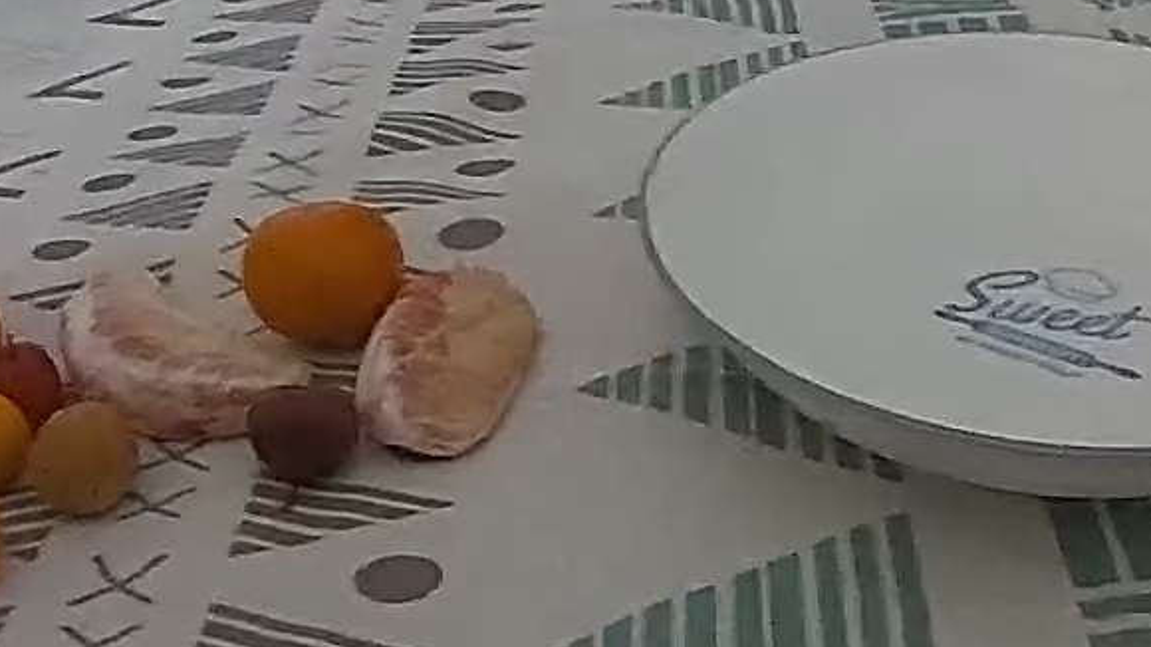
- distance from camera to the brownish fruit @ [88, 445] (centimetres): 33
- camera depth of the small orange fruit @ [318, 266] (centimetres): 37
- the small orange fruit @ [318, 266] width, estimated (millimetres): 42
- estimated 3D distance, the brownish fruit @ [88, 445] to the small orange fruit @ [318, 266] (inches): 3
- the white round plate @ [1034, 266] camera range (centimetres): 37
